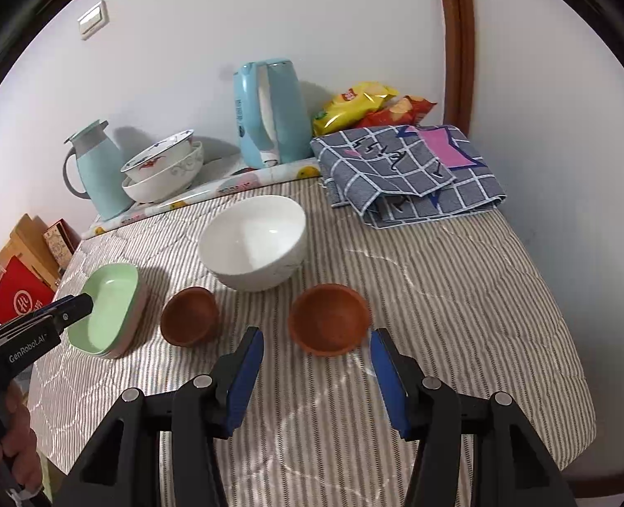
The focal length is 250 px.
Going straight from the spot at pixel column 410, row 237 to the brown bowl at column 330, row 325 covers 0.157 m.
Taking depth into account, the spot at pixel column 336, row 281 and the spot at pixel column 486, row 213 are 0.261 m apart.
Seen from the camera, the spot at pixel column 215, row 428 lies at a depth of 0.059 m.
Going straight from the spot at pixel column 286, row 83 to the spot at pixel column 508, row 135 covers 0.441 m.
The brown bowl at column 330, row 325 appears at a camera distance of 0.233 m.
